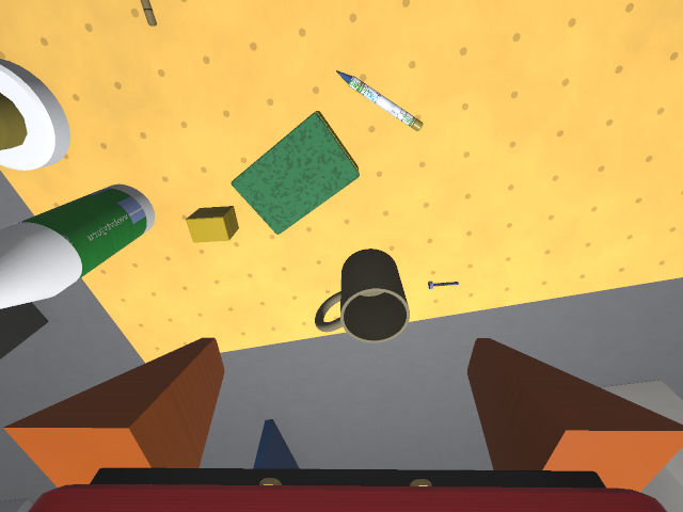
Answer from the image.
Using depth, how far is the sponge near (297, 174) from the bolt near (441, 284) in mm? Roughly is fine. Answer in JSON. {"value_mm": 204}
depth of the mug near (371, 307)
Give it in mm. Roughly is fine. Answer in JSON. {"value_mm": 343}
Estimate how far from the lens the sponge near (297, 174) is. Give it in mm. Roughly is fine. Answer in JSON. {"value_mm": 266}
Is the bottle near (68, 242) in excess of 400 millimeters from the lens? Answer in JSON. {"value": false}
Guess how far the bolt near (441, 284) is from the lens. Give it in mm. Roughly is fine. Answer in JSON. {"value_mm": 350}
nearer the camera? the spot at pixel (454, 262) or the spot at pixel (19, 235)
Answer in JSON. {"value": "spot at pixel (19, 235)"}
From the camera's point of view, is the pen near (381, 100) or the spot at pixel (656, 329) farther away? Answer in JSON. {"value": "spot at pixel (656, 329)"}
